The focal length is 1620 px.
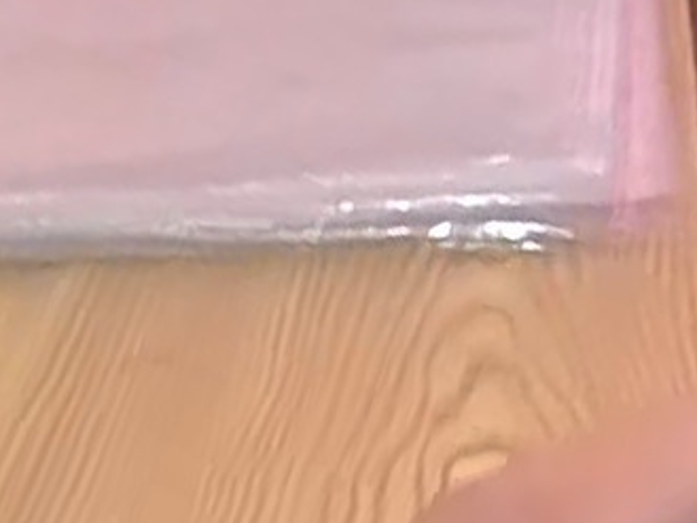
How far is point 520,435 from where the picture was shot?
1.835 feet

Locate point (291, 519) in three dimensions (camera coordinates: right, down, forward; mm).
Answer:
(-18, 85, 537)

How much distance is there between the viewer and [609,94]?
0.76m

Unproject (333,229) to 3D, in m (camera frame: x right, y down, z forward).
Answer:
(-0.005, -0.013, 0.675)

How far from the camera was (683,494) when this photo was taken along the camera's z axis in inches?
14.46

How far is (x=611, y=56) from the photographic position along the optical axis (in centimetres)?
77.9

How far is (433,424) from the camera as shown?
1.856 ft

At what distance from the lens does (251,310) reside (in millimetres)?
642

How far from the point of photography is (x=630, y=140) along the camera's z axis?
0.71 meters

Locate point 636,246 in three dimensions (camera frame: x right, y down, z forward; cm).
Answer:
(11.6, -0.7, 64.8)

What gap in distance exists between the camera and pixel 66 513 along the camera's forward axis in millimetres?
550

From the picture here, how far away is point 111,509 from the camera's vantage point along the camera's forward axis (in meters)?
0.55
